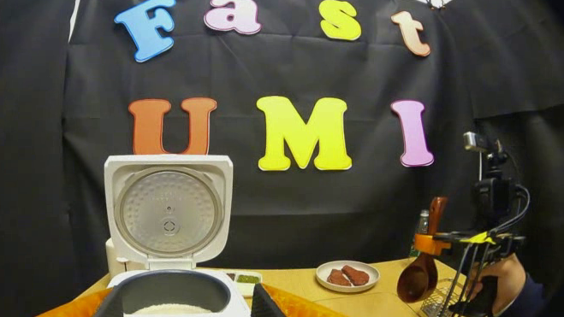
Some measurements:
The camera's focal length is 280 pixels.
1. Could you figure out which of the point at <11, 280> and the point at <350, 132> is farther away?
In this photo, of the point at <11, 280> and the point at <350, 132>, the more distant one is the point at <350, 132>.
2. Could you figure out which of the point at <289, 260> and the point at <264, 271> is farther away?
In this photo, of the point at <289, 260> and the point at <264, 271>, the more distant one is the point at <289, 260>.
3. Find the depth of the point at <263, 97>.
The distance between the lens and the point at <263, 97> is 944 millimeters.
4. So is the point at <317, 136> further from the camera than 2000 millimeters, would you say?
No
